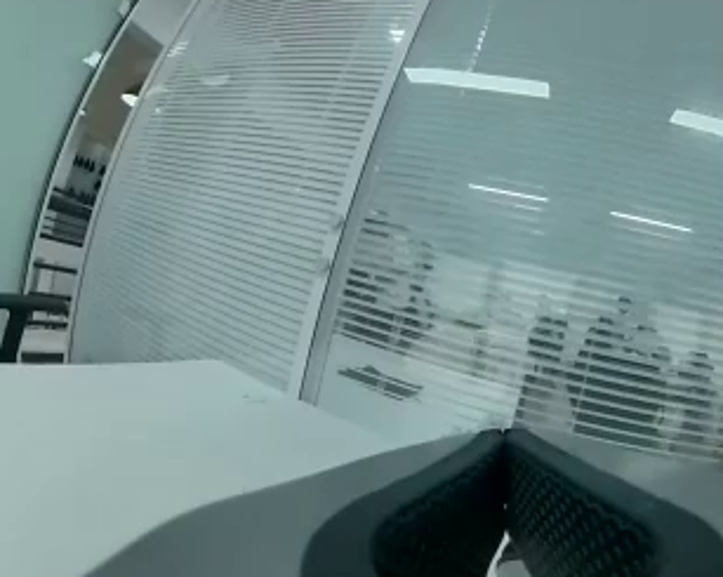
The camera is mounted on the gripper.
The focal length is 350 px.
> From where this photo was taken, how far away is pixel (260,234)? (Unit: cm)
88.0 cm
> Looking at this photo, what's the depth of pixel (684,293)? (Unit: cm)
44.5 cm
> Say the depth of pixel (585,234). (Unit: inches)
21.3 in
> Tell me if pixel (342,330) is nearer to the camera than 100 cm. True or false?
True
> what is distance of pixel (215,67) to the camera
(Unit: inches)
43.6 in
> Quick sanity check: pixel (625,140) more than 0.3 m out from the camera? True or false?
True
